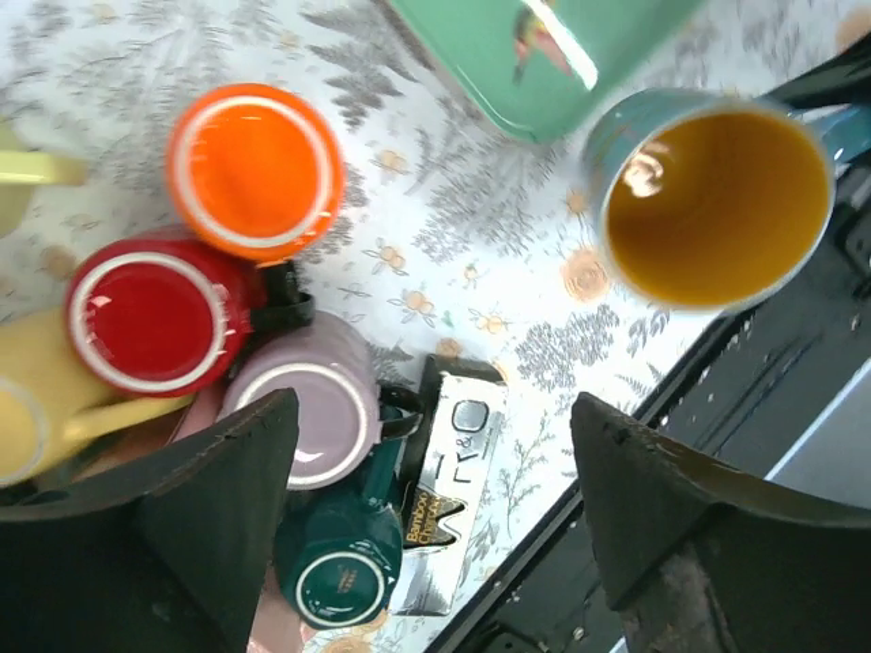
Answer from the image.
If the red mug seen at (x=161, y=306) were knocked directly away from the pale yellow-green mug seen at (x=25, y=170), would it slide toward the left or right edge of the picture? right
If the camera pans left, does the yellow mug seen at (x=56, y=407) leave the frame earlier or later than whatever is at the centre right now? later
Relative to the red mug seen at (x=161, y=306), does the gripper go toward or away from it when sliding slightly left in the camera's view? toward
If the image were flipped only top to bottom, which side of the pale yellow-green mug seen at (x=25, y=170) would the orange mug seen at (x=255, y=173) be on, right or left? right
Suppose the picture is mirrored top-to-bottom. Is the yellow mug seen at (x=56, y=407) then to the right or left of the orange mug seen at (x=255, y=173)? left
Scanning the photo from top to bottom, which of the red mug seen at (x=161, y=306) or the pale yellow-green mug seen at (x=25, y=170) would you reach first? the pale yellow-green mug
